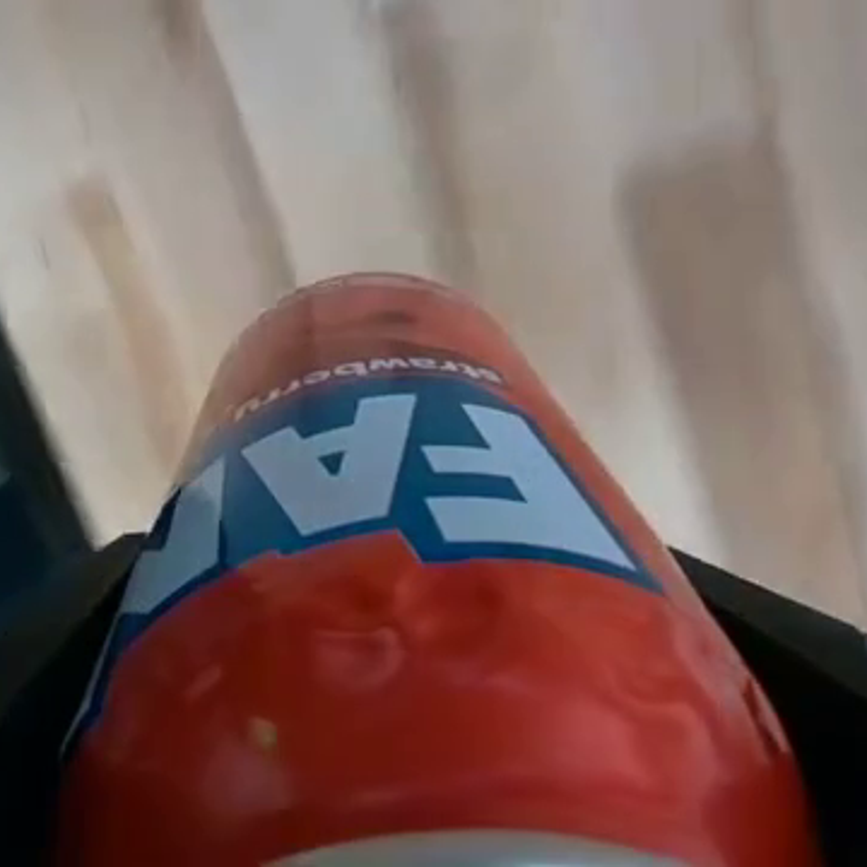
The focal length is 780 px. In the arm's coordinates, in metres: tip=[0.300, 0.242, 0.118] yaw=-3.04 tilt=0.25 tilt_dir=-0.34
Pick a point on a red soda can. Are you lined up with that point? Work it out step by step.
Red soda can: pixel (425, 600)
Where the gripper would land: (463, 394)
Error right in the picture ≈ 0.008 m, ignoring height (the point only appears left of the landing spot because of the viewpoint)
Error up in the picture ≈ 0.019 m, ignoring height (the point only appears below the landing spot because of the viewpoint)
Picture right, in the arm's axes = (cos(yaw), sin(yaw)) = (cos(-3.04), sin(-3.04)) = (-0.995, -0.101)
Picture up, in the arm's axes = (-sin(yaw), cos(yaw)) = (0.101, -0.995)
Move = error right × picture right + error up × picture up = 0.008 × (-0.995, -0.101) + 0.019 × (0.101, -0.995) = (-0.006, -0.020) m
New position = tip + move = (0.300, 0.242) + (-0.006, -0.020) = (0.294, 0.222) m
Length of the move = √((-0.006)² + (-0.020)²) = 0.021 m
Lined up (within 0.02 m)? 0.021 ≥ 0.02, so no
